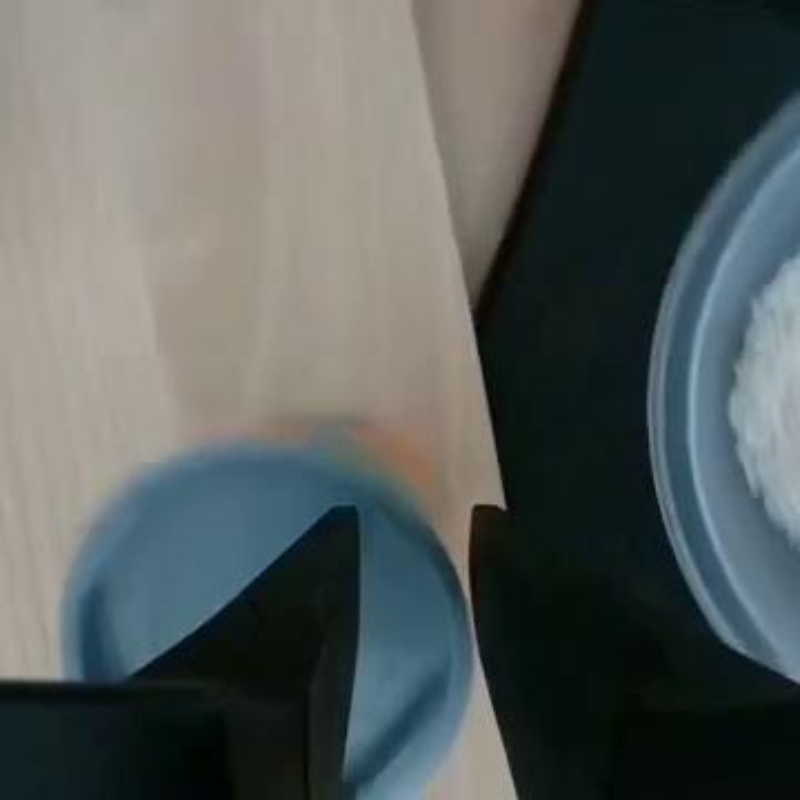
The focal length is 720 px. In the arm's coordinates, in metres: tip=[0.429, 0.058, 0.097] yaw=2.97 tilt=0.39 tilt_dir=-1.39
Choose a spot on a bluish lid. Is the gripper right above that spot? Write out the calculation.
Bluish lid: at (201, 523)
Where the gripper would land: (424, 496)
Offset right in the image ≈ -0.040 m
Offset up in the image ≈ -0.002 m
Image right, in the arm's axes = (cos(yaw), sin(yaw)) = (cos(2.97), sin(2.97)) = (-0.985, 0.171)
Image up, in the arm's axes = (-sin(yaw), cos(yaw)) = (-0.171, -0.985)
Move = offset right * image right + offset up * image up = -0.040 * (-0.985, 0.171) + (-0.002) * (-0.171, -0.985) = (0.040, -0.005) m
New position = tip + move = (0.429, 0.058) + (0.040, -0.005) = (0.469, 0.053) m
Distance to move = sqrt(0.040^2 + (-0.005)^2) = 0.040 m
Lined up (within 0.02 m)? 0.040 >= 0.02, so no
